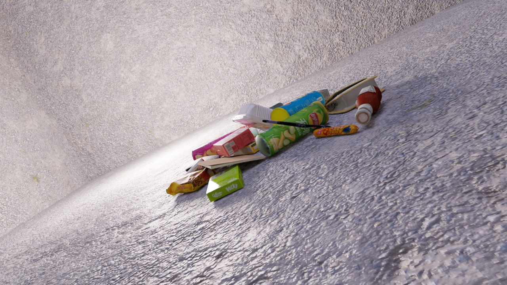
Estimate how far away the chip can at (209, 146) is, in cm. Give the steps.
Edge pixels: (191, 152), (237, 129)
Actual size across the line of sight ≈ 18.5 cm
Size in pixels = sqrt((237 - 191)^2 + (152 - 129)^2) = 51 px
Focal length ≈ 360 px
Distance from the camera = focal length * actual size / size in pixels = 360 * 18.5 / 51 = 130.6 cm
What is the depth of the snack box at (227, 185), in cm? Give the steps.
Edge pixels: (206, 192), (242, 175)
Actual size across the line of sight ≈ 9.8 cm
Size in pixels = sqrt((242 - 206)^2 + (192 - 175)^2) = 40 px
Distance from the camera = focal length * actual size / size in pixels = 360 * 9.8 / 40 = 88.2 cm
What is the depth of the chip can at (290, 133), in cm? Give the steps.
Edge pixels: (258, 149), (325, 108)
Actual size across the line of sight ≈ 21.8 cm
Size in pixels = sqrt((325 - 258)^2 + (149 - 108)^2) = 79 px
Distance from the camera = focal length * actual size / size in pixels = 360 * 21.8 / 79 = 99.3 cm
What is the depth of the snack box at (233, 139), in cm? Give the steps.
Edge pixels: (217, 153), (251, 132)
Actual size across the line of sight ≈ 13.0 cm
Size in pixels = sqrt((251 - 217)^2 + (153 - 132)^2) = 40 px
Distance from the camera = focal length * actual size / size in pixels = 360 * 13.0 / 40 = 117.0 cm
